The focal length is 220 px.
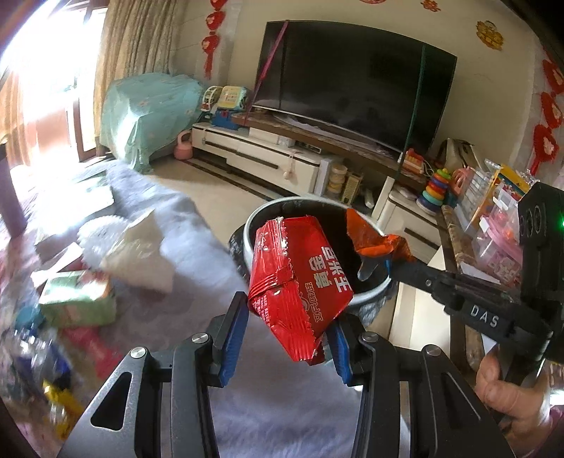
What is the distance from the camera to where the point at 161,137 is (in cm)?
140.4

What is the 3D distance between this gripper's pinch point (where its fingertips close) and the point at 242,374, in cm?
10.2

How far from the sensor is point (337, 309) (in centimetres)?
9.7

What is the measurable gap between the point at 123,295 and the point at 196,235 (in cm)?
12.9

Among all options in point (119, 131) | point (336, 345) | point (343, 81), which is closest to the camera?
point (336, 345)

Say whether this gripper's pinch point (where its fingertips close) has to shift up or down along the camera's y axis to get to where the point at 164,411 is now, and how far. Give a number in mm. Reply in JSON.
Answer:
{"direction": "down", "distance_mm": 89}

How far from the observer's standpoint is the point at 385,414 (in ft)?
0.139

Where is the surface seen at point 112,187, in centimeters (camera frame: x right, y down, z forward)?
(-36.6, -11.8, 35.4)

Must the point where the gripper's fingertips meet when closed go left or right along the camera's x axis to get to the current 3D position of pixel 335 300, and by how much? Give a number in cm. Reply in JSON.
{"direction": "right", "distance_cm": 2.3}

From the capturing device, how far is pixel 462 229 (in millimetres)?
638

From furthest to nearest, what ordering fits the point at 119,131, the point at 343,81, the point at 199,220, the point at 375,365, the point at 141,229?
1. the point at 119,131
2. the point at 343,81
3. the point at 199,220
4. the point at 141,229
5. the point at 375,365

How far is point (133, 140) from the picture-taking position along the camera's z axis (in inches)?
49.17

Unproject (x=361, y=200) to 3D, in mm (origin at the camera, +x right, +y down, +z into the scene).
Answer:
(479, -272, 1337)

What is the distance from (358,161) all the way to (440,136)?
68.6 centimetres

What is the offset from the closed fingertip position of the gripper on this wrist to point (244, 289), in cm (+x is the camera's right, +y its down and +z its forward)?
(-4.5, 1.5, 10.6)

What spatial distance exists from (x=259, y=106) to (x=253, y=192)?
0.626 metres

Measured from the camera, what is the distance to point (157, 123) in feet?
4.299

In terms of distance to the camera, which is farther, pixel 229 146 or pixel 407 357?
pixel 229 146

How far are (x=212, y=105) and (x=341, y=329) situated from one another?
1.890 m

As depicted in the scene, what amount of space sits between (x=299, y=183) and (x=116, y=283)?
116.3cm

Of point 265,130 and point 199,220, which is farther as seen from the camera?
point 265,130

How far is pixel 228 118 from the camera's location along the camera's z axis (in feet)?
4.621

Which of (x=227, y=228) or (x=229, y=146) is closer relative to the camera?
(x=227, y=228)

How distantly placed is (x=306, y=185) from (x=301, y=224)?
117.1cm

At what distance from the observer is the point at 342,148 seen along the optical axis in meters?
1.092

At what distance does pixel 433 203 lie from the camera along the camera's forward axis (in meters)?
0.995

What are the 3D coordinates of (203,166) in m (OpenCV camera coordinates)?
(-0.650, -0.608, 1.597)
